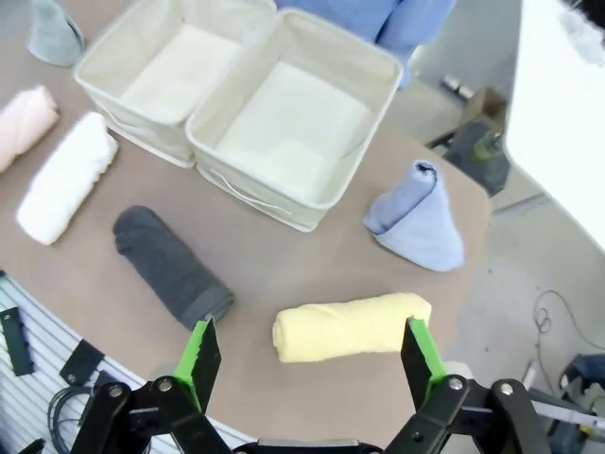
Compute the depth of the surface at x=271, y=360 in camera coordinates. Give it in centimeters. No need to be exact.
51 centimeters

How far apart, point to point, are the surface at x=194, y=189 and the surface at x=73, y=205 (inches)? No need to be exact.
8 inches

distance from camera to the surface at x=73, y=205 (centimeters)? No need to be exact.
45 centimeters

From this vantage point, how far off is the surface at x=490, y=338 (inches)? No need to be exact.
63 inches

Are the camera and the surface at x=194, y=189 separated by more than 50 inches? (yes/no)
No

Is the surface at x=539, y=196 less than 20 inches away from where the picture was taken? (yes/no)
No

